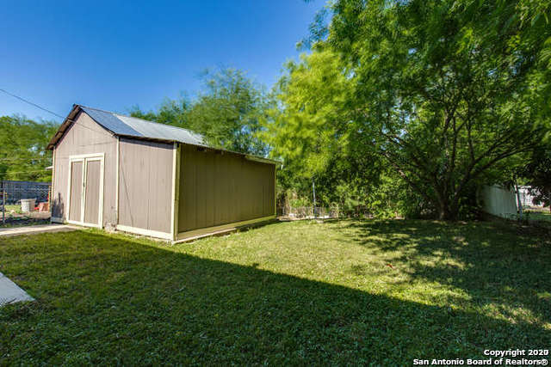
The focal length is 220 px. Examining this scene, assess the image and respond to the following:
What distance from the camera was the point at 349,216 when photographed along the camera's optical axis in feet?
34.0

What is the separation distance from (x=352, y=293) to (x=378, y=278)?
30.1 inches

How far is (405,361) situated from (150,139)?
6.52m

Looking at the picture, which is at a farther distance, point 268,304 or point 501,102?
point 501,102

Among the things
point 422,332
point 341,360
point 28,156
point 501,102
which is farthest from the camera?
point 28,156

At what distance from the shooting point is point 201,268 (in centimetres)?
371

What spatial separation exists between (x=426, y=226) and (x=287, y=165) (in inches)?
216

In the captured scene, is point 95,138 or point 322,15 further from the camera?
point 95,138

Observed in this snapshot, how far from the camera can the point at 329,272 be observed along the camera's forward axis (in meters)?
3.55

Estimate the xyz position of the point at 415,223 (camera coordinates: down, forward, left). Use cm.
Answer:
(136, 766, -481)

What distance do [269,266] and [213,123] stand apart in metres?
9.10

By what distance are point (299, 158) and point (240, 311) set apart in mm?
6347

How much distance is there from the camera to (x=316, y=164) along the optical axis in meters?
7.59

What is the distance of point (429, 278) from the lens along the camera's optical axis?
3.25 meters

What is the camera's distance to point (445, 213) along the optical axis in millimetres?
7668

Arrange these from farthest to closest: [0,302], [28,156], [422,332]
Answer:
[28,156] → [0,302] → [422,332]

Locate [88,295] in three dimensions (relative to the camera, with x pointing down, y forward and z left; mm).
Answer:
(1365, 2719, 2283)

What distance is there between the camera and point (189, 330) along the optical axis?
2051 millimetres

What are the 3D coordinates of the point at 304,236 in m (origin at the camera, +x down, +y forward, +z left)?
(1.48, 6.18, -0.80)

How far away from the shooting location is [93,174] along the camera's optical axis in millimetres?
7344

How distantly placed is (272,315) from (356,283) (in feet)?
4.65

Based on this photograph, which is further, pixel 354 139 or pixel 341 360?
pixel 354 139

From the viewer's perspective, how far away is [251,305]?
2498 mm
